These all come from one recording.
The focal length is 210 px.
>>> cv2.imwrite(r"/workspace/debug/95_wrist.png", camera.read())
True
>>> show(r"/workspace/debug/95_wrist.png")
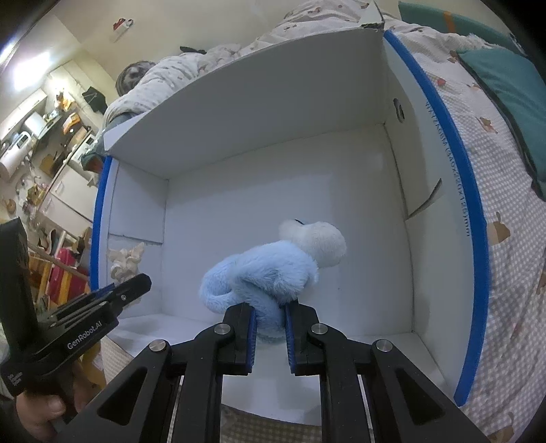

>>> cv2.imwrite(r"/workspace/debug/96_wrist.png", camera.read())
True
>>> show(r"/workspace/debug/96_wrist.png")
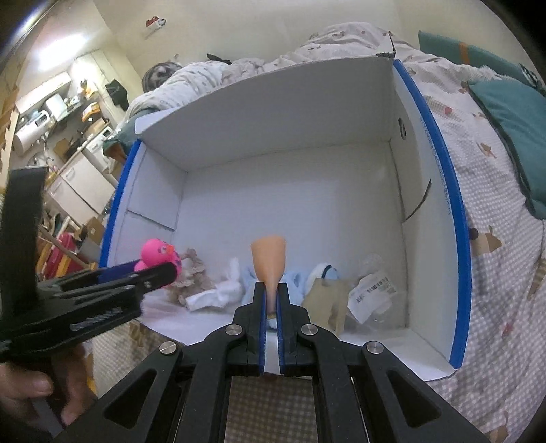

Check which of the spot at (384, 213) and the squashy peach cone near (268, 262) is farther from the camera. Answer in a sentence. The more distant is the spot at (384, 213).
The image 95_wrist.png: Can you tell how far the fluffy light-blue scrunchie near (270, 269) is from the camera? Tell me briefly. Around 94 millimetres.
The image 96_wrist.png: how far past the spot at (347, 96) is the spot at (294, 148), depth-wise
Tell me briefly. By about 95 millimetres.
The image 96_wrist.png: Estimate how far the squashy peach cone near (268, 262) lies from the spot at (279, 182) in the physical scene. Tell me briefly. Just about 158 millimetres.
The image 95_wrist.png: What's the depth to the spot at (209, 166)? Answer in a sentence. It's about 275 millimetres away.
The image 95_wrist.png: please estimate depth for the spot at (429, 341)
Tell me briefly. Roughly 104 millimetres.
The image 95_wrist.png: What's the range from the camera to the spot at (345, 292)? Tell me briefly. Depth: 179 millimetres.
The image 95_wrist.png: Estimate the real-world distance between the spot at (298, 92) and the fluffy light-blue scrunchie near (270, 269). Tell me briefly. 158 millimetres
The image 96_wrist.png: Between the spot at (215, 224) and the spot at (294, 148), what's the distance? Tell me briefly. Estimated: 149 millimetres.
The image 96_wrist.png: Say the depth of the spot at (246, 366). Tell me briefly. About 66 millimetres from the camera.
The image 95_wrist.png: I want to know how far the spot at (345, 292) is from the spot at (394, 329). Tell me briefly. Estimated: 61 millimetres.
